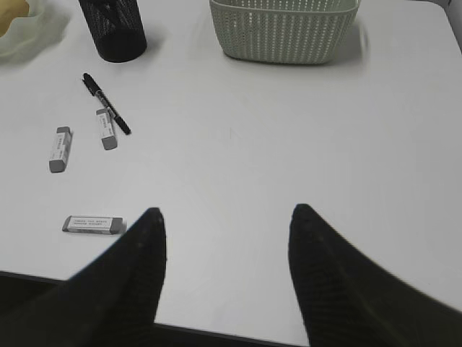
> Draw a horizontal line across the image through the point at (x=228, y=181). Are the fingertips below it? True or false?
True.
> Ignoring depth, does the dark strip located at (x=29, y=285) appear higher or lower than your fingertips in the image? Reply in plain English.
In the image, the dark strip located at (x=29, y=285) appears lower than the fingertips.
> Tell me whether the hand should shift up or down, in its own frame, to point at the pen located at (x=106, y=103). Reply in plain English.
To aim directly at the pen located at (x=106, y=103), the end effector must shift, in its own frame, down.
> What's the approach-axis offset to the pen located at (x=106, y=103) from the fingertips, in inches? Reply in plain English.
The forward offset of the pen located at (x=106, y=103) from the gripper's fingertips along the gripper's pointing direction is 14.0 in.
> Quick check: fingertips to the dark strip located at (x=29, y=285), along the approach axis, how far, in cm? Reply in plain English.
The axial distance from the jaws to the dark strip located at (x=29, y=285) is 15.9 cm.
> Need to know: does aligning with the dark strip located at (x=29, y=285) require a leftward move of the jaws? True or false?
true
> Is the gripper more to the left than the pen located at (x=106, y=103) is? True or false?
false
